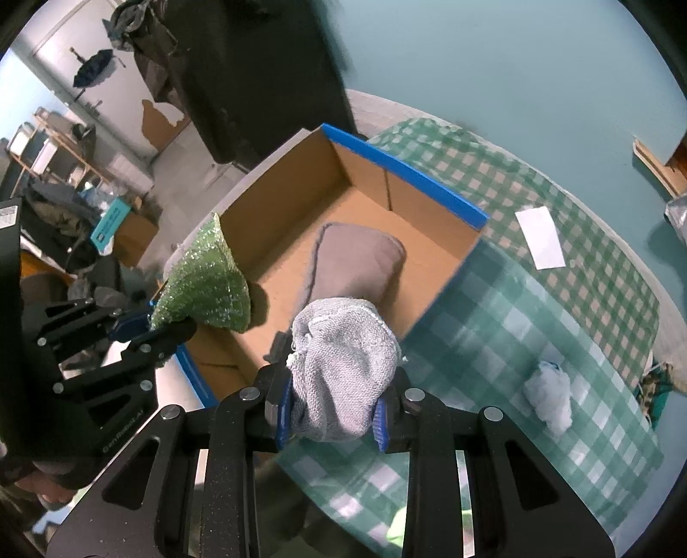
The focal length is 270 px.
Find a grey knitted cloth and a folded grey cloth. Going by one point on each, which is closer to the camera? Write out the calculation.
Grey knitted cloth: at (344, 360), depth: about 8.9 cm
Folded grey cloth: at (357, 266), depth: about 30.1 cm
Compare the depths: 8.9 < 30.1
Answer: grey knitted cloth
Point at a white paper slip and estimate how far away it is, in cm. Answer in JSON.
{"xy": [540, 242], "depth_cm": 56.5}
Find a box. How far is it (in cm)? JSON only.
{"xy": [421, 180], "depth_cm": 23.5}
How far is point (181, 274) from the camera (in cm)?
14.7
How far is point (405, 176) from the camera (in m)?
0.25
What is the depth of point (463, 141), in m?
0.70
